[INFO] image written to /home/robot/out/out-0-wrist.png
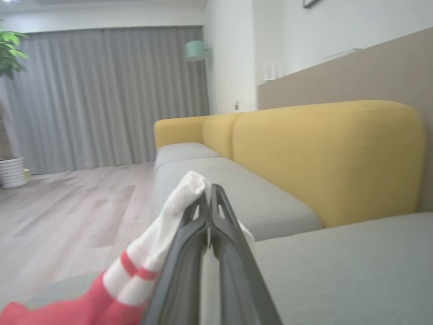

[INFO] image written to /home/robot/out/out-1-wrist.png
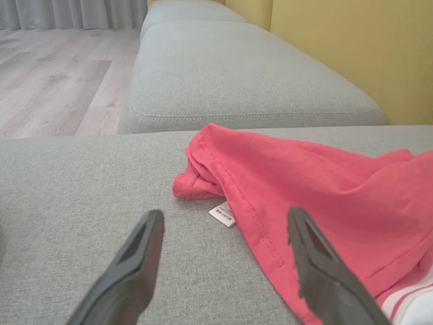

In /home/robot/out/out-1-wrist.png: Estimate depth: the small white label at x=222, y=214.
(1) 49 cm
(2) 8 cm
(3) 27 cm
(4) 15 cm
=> 3
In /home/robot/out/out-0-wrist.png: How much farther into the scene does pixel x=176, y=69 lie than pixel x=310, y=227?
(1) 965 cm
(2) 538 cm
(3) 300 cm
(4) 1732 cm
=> 3
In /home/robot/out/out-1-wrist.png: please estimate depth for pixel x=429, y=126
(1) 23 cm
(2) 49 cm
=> 2
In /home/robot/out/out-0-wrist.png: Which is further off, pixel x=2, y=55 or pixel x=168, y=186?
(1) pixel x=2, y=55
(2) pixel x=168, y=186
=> 1
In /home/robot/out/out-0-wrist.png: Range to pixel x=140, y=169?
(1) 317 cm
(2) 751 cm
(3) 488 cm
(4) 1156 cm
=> 1
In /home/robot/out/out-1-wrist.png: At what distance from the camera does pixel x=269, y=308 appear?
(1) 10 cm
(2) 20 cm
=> 2
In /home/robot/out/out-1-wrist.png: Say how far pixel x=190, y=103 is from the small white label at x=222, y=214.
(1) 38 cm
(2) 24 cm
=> 1
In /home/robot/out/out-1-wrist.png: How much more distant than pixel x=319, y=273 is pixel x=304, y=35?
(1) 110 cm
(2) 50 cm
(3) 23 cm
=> 1
